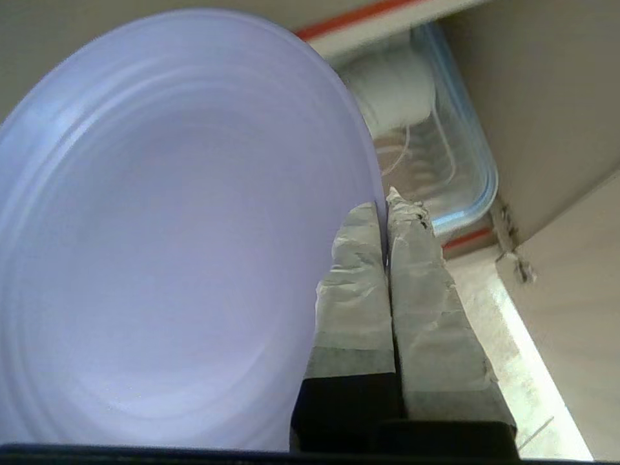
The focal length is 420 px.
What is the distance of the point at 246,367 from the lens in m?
0.167

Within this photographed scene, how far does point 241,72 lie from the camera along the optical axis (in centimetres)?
17.5

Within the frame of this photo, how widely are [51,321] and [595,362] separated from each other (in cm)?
43.6

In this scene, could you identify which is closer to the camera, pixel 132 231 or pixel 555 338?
pixel 132 231

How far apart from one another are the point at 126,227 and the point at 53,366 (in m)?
0.067

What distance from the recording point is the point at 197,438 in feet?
0.530

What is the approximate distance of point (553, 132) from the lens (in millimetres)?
287

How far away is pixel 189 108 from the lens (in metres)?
0.191

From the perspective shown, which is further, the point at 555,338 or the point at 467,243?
the point at 467,243

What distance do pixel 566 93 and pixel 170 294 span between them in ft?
0.867

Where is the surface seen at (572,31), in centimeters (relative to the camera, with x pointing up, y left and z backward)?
(11.7, -15.3, -22.6)

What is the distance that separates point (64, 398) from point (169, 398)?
4.7 cm

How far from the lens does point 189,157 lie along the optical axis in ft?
0.627

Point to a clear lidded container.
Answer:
[451, 168]

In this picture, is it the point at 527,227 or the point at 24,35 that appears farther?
the point at 527,227

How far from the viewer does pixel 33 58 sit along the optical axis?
271 mm

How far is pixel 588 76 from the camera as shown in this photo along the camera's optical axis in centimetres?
22.7

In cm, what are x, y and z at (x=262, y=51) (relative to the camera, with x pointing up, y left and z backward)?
(7.2, 1.8, -16.6)
